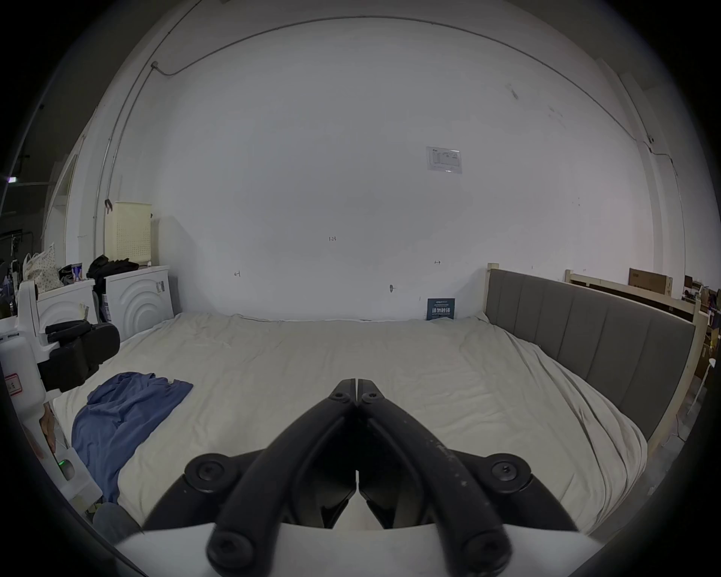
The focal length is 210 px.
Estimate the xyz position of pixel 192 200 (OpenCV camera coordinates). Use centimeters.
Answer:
(-122.3, -64.4, 115.1)

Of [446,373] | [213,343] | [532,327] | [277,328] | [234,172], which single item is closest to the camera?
[446,373]

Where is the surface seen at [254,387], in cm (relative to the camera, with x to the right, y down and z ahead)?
(-30.8, 28.7, 52.9)

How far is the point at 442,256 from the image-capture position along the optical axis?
1.186 metres

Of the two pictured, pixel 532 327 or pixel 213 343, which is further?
pixel 213 343

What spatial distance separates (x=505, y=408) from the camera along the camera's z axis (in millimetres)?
415

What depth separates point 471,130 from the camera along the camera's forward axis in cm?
102.4

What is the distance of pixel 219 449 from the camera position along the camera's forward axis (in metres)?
0.298

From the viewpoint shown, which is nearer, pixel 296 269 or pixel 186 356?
pixel 186 356

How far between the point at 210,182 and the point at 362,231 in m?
1.142

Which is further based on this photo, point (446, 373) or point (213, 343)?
point (213, 343)

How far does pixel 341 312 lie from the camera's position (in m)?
1.254

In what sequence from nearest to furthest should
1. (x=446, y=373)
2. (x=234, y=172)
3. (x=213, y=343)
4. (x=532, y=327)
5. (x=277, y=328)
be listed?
(x=446, y=373) < (x=532, y=327) < (x=213, y=343) < (x=277, y=328) < (x=234, y=172)

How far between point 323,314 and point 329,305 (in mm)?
65

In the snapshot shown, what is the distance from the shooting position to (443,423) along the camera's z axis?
413 mm

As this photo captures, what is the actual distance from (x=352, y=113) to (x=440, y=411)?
1.534m

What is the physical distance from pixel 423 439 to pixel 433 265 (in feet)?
4.018

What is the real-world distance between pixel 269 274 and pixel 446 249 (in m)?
1.074

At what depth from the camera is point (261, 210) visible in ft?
3.818

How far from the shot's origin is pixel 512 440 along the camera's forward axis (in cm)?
31.3

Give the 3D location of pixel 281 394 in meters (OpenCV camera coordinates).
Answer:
(-0.220, 0.290, 0.518)

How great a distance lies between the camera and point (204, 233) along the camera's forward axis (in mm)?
1195

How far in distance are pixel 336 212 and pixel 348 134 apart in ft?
1.665
